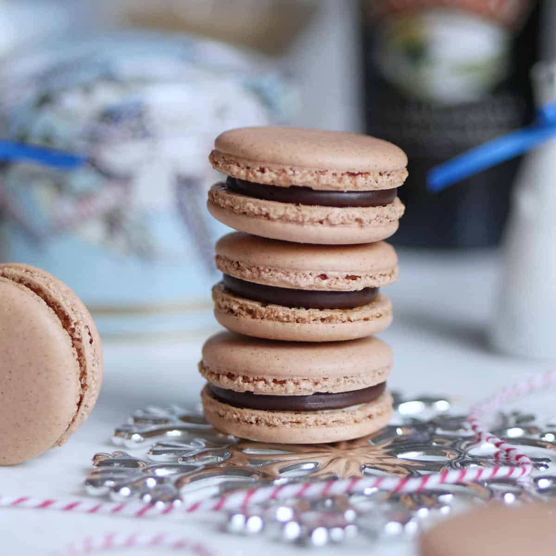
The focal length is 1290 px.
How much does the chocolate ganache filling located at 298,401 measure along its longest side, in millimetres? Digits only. 40
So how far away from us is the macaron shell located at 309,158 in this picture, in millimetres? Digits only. 290
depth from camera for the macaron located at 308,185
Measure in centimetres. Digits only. 29.1
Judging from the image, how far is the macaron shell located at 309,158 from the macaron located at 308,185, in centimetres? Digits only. 0.6
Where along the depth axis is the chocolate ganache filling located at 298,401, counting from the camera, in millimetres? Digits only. 304
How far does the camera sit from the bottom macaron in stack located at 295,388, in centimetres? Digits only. 30.1
